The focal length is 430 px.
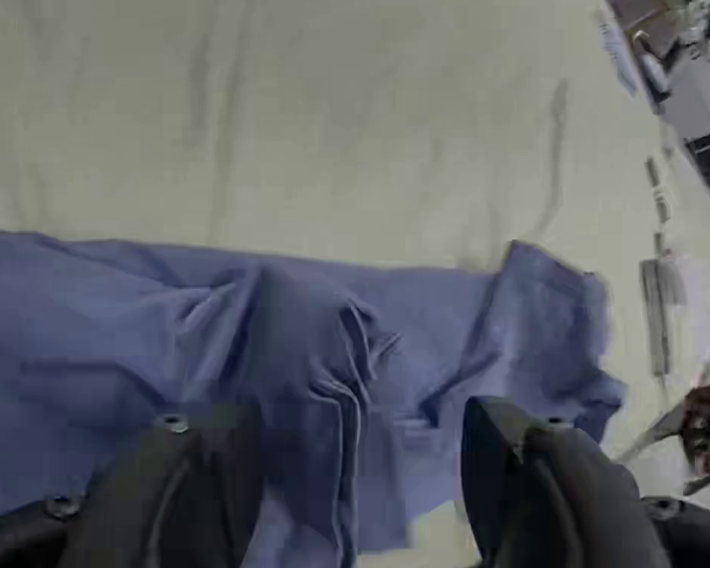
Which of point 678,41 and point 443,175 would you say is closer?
point 443,175

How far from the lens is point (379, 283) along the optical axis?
0.733ft

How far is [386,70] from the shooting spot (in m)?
0.27

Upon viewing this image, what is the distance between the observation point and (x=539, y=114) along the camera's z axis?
1.302 ft

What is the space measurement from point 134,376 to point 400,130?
0.699 ft

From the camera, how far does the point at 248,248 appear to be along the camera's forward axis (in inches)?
7.69

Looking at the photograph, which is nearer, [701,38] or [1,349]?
[1,349]

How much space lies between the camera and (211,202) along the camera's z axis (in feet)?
0.61

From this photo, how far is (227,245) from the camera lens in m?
0.19

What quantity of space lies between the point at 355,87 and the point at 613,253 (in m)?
0.39

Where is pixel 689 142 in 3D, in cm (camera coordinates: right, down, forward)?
(390.9, -146.7, 382.1)

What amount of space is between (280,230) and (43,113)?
0.405 feet

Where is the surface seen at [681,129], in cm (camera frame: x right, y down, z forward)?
(373.6, -159.2, 373.6)

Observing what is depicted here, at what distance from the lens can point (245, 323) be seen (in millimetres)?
170

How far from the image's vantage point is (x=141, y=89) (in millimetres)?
168

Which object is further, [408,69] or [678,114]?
[678,114]

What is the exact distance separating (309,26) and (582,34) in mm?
615

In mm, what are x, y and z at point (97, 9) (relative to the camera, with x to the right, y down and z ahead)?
(-126, -126, 153)

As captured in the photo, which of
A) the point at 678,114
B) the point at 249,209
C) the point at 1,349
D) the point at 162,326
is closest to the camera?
the point at 1,349

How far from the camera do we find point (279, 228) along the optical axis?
0.676 ft

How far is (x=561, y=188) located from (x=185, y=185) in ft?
1.20

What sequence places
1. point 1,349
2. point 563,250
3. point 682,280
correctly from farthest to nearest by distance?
point 682,280 > point 563,250 > point 1,349

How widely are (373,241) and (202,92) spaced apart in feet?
0.40
